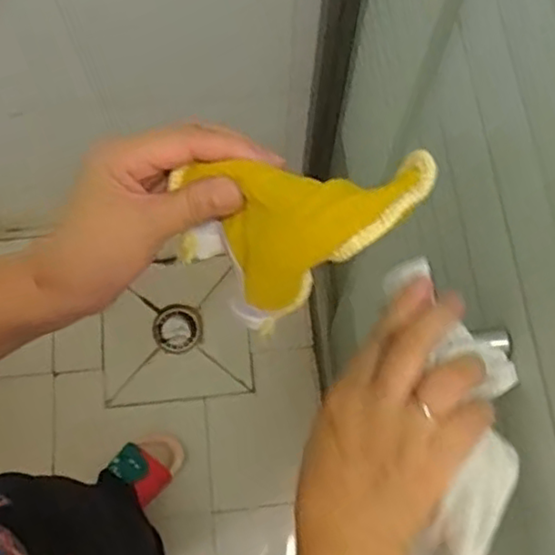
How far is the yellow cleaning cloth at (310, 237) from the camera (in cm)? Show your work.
Edges: (167, 188), (438, 173)
True size ≈ 12.7 cm
Size in pixels = √((438 - 167)² + (188 - 173)²) = 271 px
Focal length ≈ 680 px
Distance = focal length × true size / size in pixels = 680 × 12.7 / 271 = 31.9 cm
